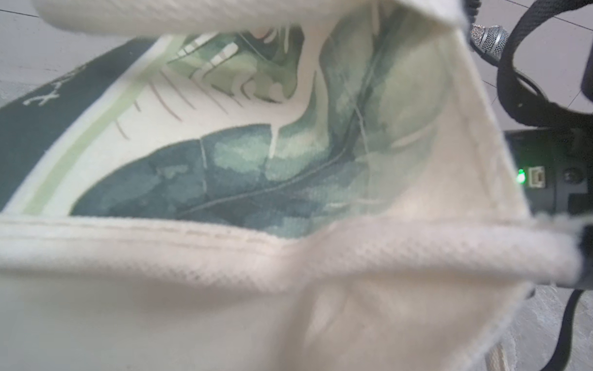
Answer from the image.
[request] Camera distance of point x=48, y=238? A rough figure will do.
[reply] 76 millimetres
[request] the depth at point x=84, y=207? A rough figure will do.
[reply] 83 millimetres
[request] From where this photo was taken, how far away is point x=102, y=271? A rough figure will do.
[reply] 75 millimetres
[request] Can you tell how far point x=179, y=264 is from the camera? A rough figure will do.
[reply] 72 millimetres
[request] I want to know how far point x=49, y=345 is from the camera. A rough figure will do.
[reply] 84 millimetres
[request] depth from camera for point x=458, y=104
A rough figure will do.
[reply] 63 millimetres
